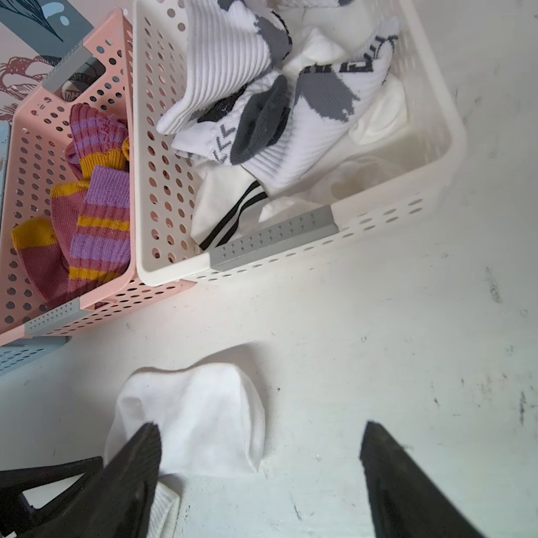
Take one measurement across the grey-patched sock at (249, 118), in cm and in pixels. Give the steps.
True span ≈ 8.5 cm
Edges: (198, 155), (287, 92)
Span in the image = √((287 − 198)² + (155 − 92)²) = 109 px
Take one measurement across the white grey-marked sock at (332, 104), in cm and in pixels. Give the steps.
True span ≈ 4.7 cm
Edges: (301, 73), (352, 124)
Span in the image = √((352 − 301)² + (124 − 73)²) = 72 px
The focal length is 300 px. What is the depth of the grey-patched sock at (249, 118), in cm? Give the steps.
Depth = focal length × true span ÷ span in the image = 300 × 8.5 ÷ 109 = 23.4 cm
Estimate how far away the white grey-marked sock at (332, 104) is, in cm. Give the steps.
Depth = focal length × true span ÷ span in the image = 300 × 4.7 ÷ 72 = 19.6 cm
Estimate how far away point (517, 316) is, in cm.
17.7
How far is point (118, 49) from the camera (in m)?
0.352
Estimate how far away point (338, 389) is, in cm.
21.6
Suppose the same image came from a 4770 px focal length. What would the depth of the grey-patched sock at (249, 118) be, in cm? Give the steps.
Depth = focal length × true span ÷ span in the image = 4770 × 8.5 ÷ 109 = 372.0 cm
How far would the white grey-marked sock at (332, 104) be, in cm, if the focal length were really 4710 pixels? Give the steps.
Depth = focal length × true span ÷ span in the image = 4710 × 4.7 ÷ 72 = 307.5 cm
